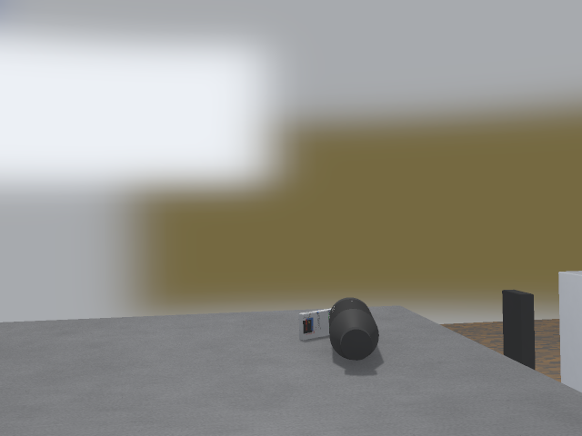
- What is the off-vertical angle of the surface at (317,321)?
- 0°
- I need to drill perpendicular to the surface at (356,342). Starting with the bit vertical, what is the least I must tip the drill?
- 90°
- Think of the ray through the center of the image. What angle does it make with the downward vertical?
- 90°
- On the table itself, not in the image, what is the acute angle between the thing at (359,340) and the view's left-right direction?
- 87°
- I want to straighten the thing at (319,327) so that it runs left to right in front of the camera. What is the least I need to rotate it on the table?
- 39°
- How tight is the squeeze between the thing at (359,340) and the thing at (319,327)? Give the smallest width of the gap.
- 1.9 centimeters
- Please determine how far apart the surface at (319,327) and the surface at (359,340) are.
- 17.1 centimeters
